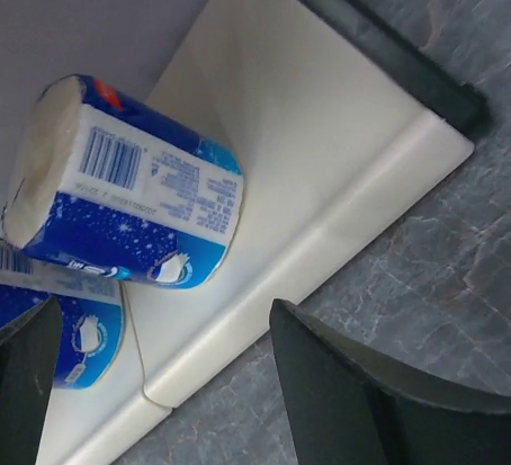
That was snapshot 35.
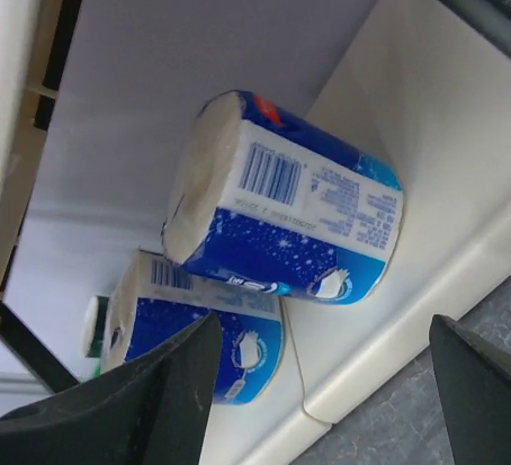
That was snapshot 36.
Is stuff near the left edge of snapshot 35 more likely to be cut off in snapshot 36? no
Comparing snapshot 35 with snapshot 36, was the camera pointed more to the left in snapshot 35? no
